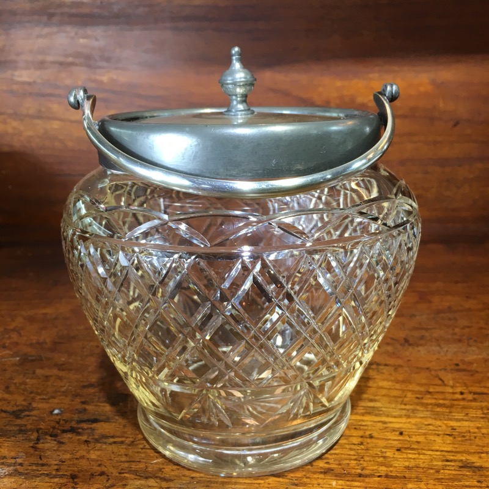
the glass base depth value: 369 mm.
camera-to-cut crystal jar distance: 352 mm.
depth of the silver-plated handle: 324 mm.
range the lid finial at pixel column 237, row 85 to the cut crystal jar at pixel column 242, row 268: 81 mm.
